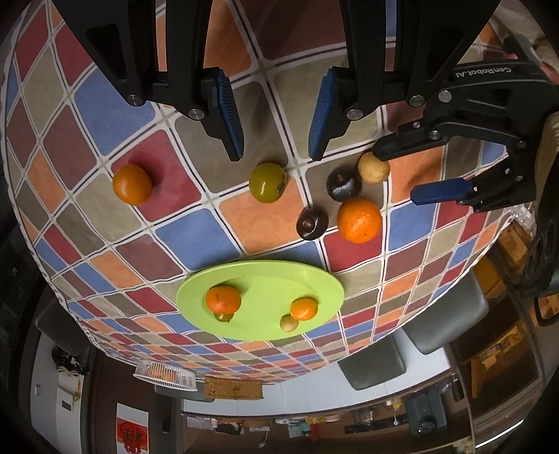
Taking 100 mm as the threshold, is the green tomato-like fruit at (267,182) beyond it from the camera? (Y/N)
Y
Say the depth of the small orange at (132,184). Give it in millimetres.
133
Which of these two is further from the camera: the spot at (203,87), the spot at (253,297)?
spot at (253,297)
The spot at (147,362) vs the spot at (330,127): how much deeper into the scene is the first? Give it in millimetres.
448
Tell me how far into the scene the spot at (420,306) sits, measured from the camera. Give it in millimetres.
403
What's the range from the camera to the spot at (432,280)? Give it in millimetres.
323
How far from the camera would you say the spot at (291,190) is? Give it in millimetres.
176
